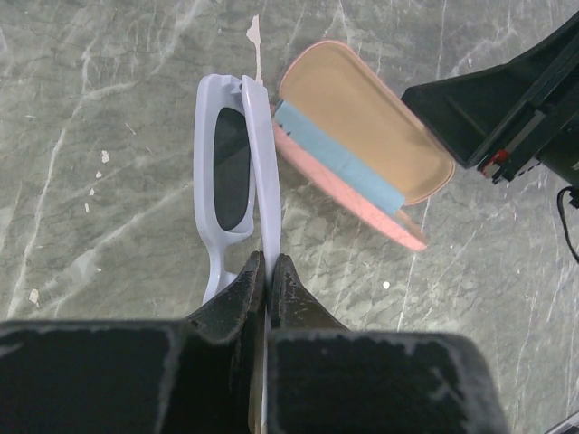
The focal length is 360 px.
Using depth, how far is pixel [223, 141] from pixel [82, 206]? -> Around 0.109 meters
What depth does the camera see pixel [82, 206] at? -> Around 0.195 meters
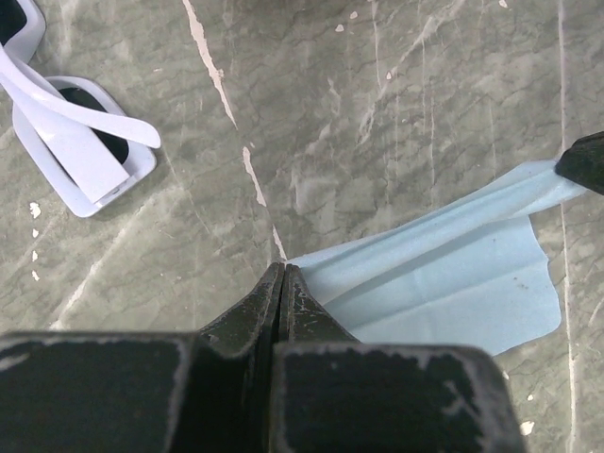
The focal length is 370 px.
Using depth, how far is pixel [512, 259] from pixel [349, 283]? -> Around 0.096 meters
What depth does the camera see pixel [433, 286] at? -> Around 0.186 meters
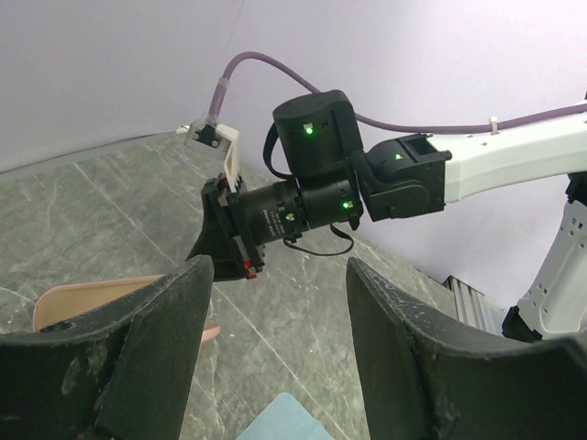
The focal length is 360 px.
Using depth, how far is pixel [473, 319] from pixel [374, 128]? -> Around 0.443 meters
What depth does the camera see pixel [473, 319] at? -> Around 0.726 meters
